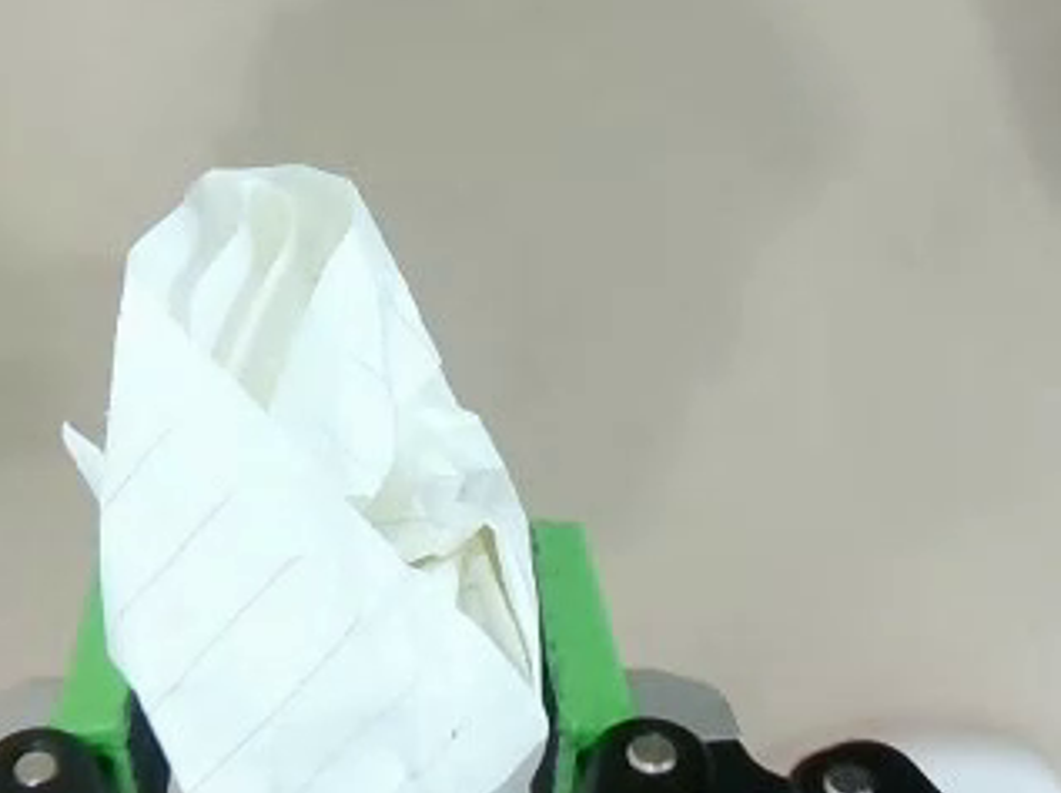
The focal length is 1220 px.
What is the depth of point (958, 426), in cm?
26.6
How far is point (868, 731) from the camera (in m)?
0.298
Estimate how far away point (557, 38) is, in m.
0.225
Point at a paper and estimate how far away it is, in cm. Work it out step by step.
Location: (322, 613)
Opposite edges: (130, 684), (514, 492)
Span in the image = √((514 - 130)² + (684 - 492)²) = 429 px
Real span ≈ 4.0 cm
Depth = focal length · real span / span in the image = 1220 · 4.0 / 429 = 11.4 cm
